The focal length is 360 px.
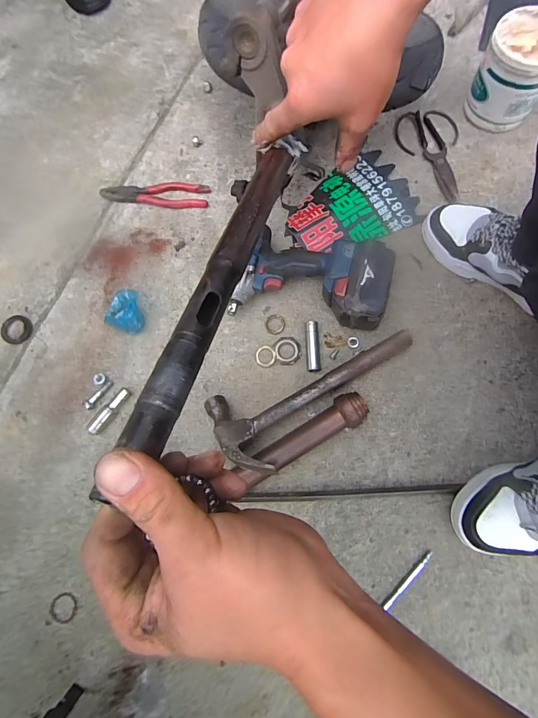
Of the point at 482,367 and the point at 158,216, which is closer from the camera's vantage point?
the point at 482,367

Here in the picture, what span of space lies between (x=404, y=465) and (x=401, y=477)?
1.7 centimetres

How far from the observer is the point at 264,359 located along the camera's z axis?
22.34 inches

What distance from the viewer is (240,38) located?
1.021 ft

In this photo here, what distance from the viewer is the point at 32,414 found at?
0.588 meters

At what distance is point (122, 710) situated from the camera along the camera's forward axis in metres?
0.478

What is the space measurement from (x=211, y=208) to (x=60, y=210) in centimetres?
28.0

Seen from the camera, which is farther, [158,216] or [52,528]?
[158,216]

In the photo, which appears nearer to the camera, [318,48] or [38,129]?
[318,48]

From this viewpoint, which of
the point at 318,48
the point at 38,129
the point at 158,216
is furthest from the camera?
the point at 38,129

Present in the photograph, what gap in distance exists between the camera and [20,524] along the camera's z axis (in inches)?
21.81

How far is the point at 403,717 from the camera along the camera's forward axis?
150 mm

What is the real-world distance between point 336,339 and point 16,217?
619 millimetres

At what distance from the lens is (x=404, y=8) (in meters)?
0.229

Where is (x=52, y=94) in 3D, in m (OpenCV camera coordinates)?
(-0.425, -0.526, 0.725)

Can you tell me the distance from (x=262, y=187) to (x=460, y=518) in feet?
1.478

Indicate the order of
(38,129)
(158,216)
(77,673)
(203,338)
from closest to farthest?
1. (203,338)
2. (77,673)
3. (158,216)
4. (38,129)

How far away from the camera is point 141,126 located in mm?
695

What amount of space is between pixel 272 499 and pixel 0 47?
1038 mm

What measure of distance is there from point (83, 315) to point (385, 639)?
2.003 feet

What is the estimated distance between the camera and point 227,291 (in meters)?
0.254

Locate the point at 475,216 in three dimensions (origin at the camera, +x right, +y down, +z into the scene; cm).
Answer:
(32.0, -21.9, 52.8)

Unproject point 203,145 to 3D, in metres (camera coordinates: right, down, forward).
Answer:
(-0.117, -0.399, 0.666)
